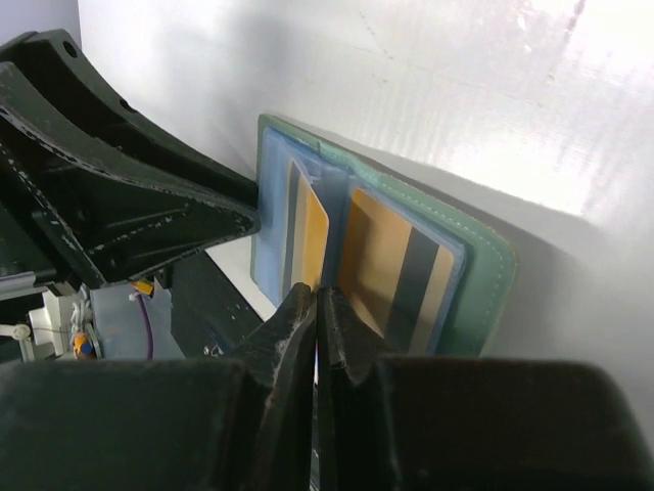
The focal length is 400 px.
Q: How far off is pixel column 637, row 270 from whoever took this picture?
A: Roughly 10.2 cm.
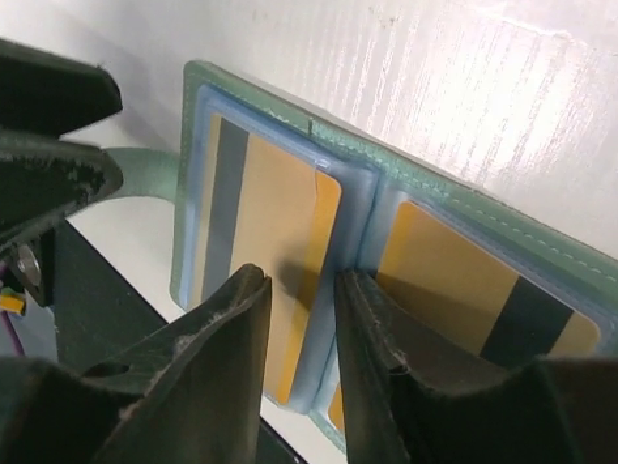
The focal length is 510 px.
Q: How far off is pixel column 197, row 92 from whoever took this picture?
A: Roughly 17.2 cm.
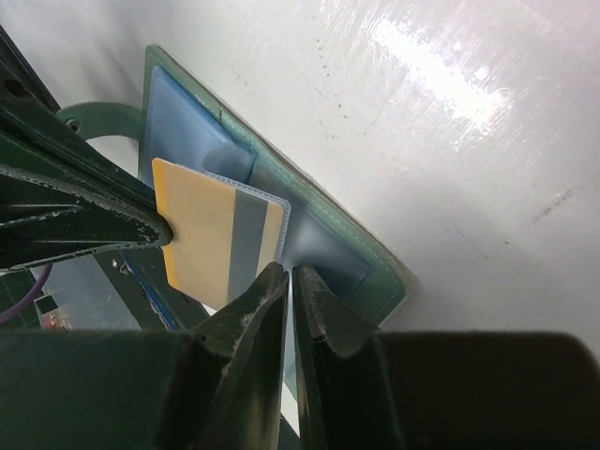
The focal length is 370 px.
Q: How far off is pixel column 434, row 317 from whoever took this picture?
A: Roughly 12.1 cm.
